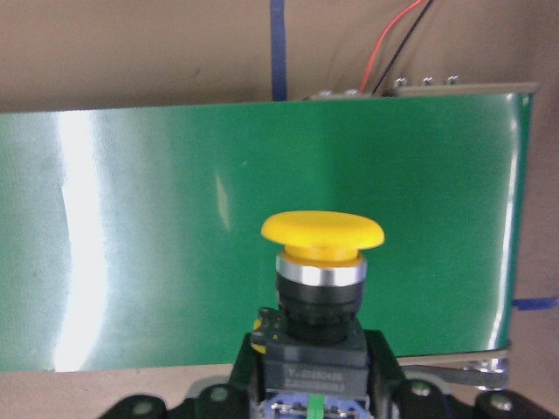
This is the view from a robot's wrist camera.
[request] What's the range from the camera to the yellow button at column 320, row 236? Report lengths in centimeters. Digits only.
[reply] 14.1
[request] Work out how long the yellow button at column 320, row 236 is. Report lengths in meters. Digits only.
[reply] 0.044
